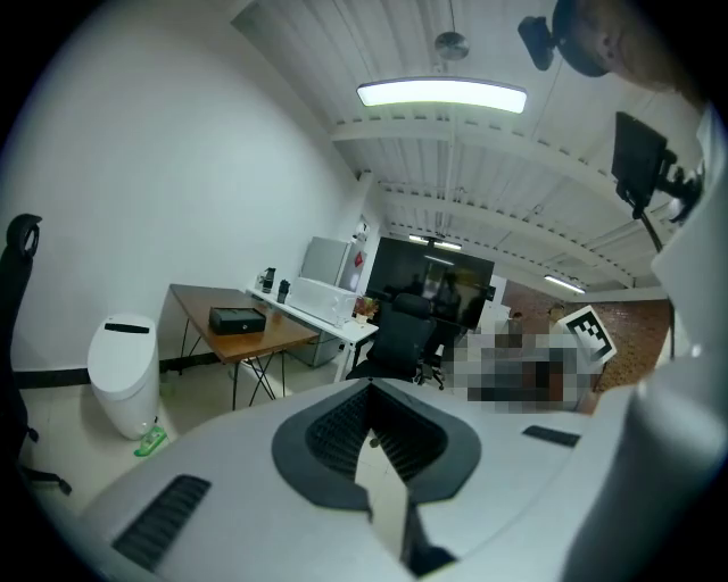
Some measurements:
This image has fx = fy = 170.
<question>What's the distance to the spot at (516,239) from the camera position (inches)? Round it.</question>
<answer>109in</answer>
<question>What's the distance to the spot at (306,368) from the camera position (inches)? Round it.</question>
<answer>72in</answer>
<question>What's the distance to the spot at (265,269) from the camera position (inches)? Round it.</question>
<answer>62in</answer>
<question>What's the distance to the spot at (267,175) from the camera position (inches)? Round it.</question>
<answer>49in</answer>
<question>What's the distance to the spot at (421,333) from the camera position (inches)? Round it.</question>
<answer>57in</answer>
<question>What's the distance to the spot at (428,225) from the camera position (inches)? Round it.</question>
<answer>151in</answer>
